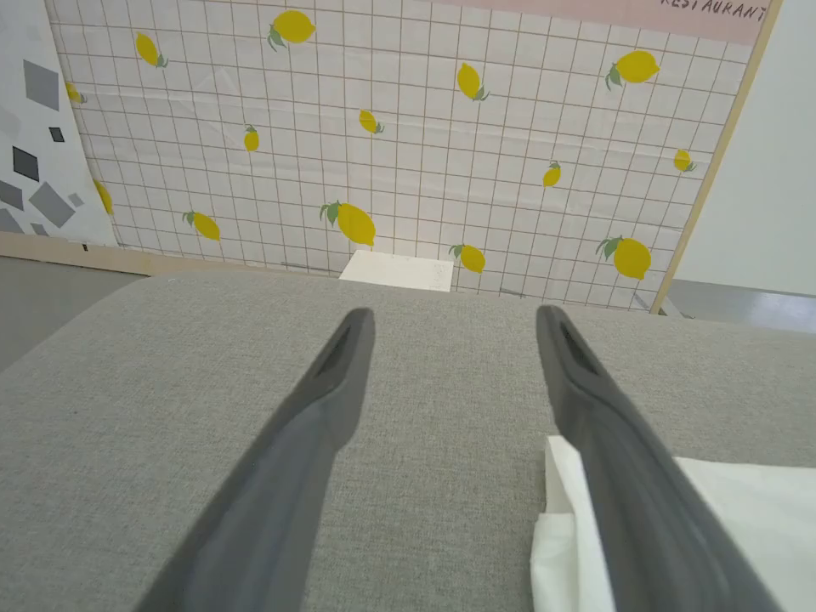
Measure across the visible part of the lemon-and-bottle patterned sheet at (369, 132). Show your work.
Physical size ≈ 124.8 cm
Edge pixels: (69, 97), (705, 171)
Size in pixels = √((705 - 69)² + (171 - 97)²) = 640 px
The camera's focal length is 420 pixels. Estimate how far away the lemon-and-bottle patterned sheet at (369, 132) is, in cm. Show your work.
Depth = focal length × physical size / size in pixels = 420 × 124.8 / 640 = 81.9 cm
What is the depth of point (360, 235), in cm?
91.4
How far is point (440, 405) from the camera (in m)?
0.27
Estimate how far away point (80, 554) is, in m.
0.18
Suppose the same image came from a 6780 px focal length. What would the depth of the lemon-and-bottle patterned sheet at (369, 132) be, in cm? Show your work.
Depth = focal length × physical size / size in pixels = 6780 × 124.8 / 640 = 1322.1 cm
